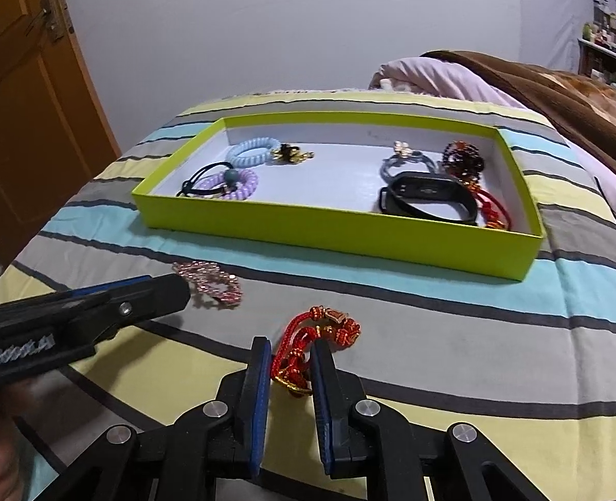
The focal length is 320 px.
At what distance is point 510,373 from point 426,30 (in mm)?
1531

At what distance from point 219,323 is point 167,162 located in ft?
0.545

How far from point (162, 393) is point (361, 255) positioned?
5.27 inches

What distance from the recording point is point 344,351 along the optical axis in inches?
5.62

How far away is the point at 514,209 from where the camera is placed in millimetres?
184

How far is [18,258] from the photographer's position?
0.246m

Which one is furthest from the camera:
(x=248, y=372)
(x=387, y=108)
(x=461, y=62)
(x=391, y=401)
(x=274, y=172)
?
(x=461, y=62)

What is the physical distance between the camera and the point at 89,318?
86 mm

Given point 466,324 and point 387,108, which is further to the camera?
point 387,108

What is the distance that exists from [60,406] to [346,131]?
0.315 metres

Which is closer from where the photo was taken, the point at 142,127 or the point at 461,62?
the point at 461,62

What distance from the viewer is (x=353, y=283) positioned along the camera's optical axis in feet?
0.563

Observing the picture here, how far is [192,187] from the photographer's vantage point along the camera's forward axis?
269 millimetres

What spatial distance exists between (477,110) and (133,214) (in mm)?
421

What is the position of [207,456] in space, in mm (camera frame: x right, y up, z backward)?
(-23, -47, -59)

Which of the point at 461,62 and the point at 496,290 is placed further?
the point at 461,62

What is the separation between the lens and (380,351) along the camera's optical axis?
0.461 ft

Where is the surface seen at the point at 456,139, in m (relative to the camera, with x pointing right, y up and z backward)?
(0.135, 0.101, -0.252)

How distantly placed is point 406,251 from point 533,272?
86mm

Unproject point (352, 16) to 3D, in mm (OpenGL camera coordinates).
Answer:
(202, 977, -1048)

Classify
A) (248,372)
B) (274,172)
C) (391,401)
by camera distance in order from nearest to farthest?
1. (248,372)
2. (391,401)
3. (274,172)

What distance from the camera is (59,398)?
0.421ft

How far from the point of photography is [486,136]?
239 millimetres
